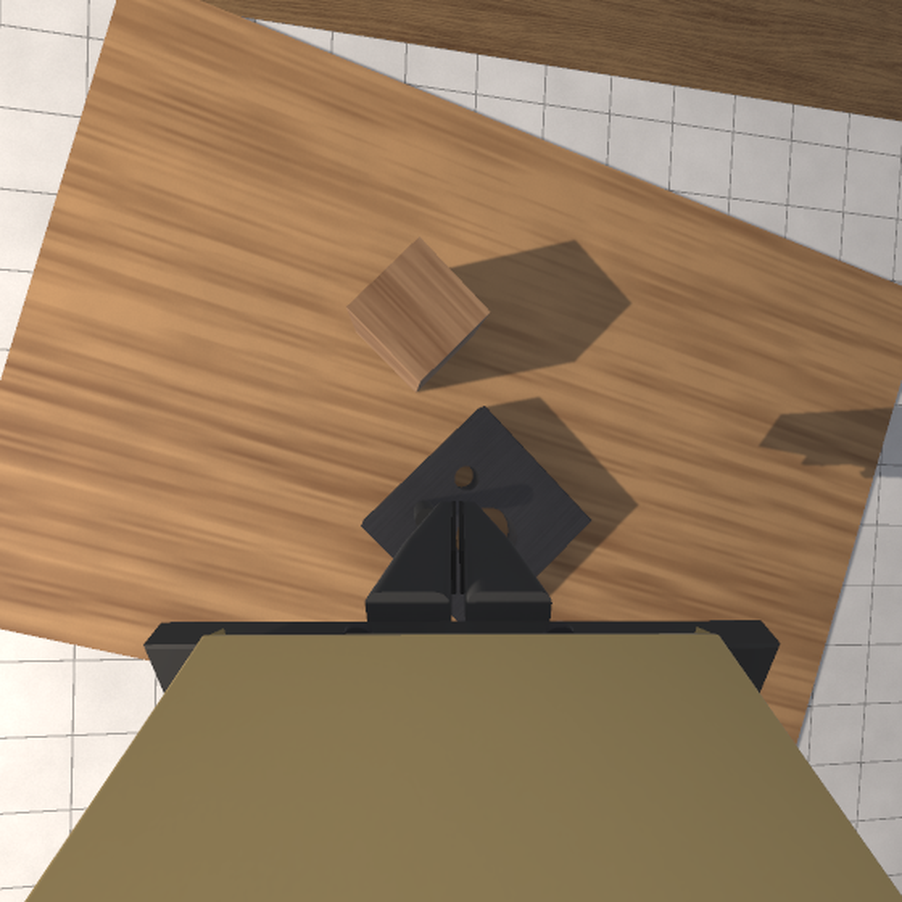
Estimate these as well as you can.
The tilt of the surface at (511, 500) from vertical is 90°.
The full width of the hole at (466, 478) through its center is 11 mm.
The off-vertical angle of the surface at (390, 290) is 90°.
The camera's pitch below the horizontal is 83°.
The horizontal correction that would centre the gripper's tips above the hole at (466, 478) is 15 mm.
